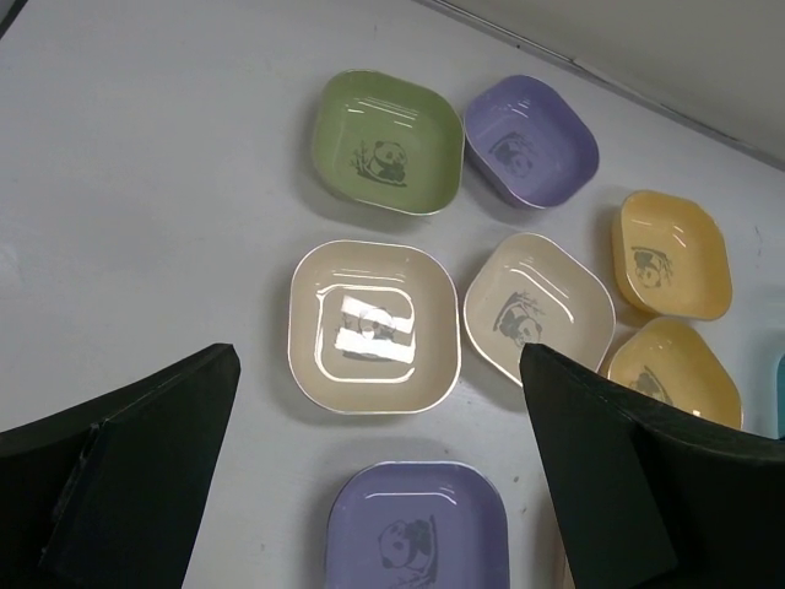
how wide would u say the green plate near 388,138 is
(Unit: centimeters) 14.2 centimeters.
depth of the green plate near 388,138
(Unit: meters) 0.481 meters.
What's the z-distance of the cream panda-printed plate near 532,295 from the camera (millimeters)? 481 millimeters.
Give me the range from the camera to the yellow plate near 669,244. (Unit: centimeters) 55.6 centimeters.
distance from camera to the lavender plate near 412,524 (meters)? 0.384 meters.
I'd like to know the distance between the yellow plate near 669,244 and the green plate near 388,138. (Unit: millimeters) 349 millimeters.
